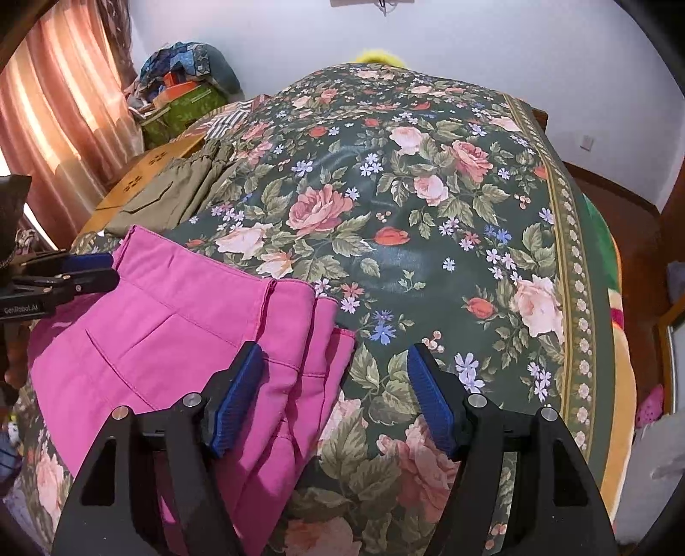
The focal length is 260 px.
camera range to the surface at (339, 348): 5.5 inches
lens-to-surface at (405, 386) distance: 5.4 inches
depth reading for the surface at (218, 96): 49.8 inches
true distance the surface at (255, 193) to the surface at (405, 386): 9.7 inches
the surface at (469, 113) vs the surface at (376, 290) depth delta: 4.1 inches
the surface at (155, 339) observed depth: 4.8 inches
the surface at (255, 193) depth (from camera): 10.8 inches
